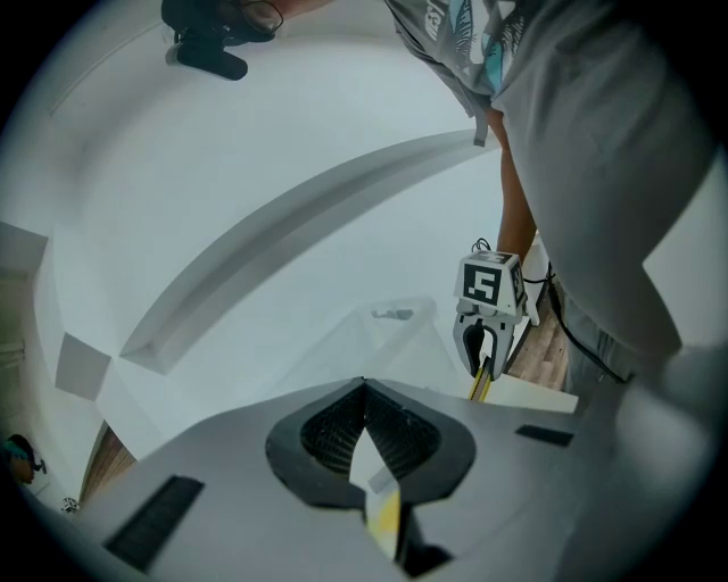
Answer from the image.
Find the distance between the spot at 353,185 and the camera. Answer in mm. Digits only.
659
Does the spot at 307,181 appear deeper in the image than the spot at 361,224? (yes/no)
No
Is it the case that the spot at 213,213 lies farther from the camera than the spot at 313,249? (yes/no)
No
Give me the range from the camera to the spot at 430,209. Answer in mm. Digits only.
753
